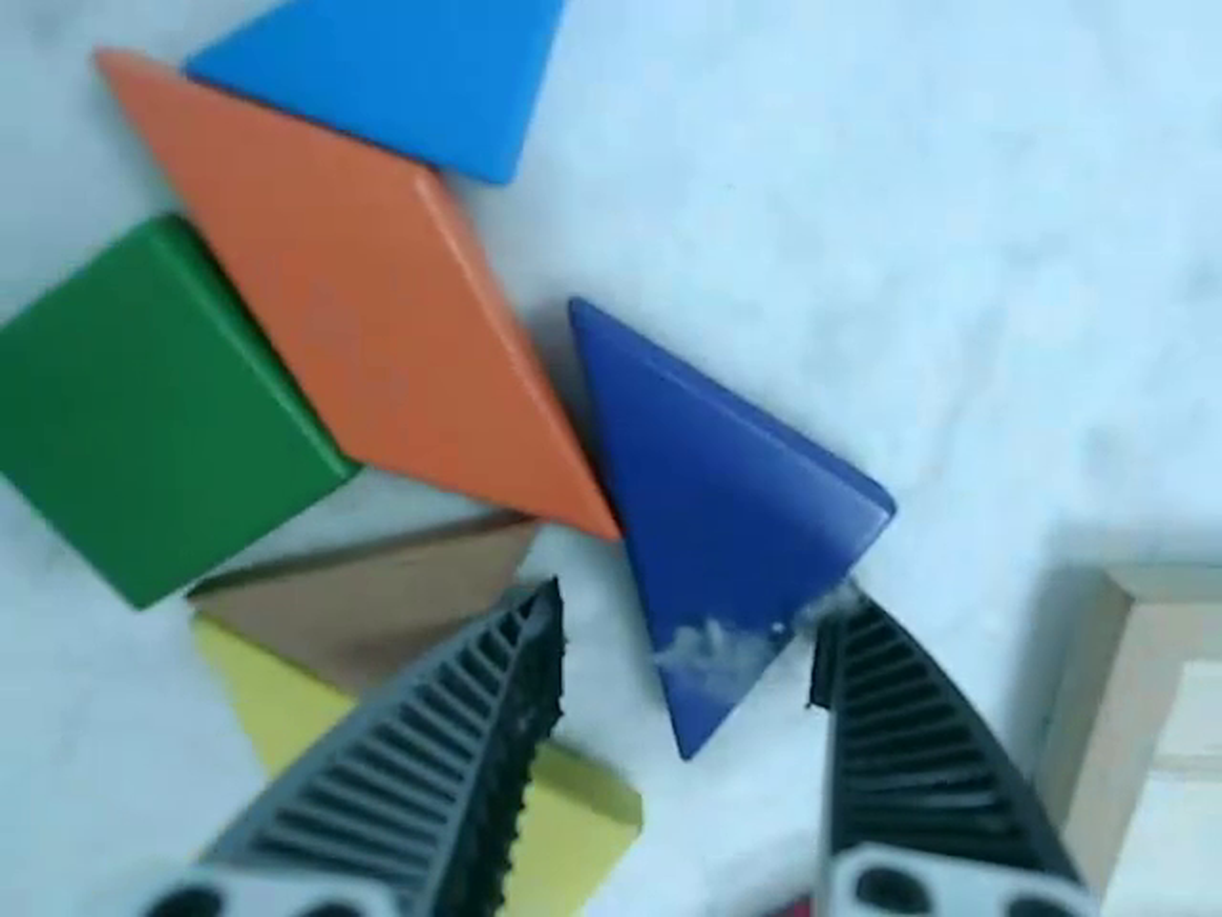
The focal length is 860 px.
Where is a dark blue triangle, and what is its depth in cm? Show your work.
Pixel: (716, 507)
Edge pixels: (623, 531), (852, 465)
Apparent size = sqrt((852 - 623)^2 + (531 - 465)^2) = 238 px
Actual size: about 2.8 cm
Depth = focal length * actual size / apparent size = 860 * 2.8 / 238 = 10.1 cm
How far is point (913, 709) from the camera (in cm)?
9.2
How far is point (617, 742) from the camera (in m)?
0.126
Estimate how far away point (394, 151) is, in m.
0.084
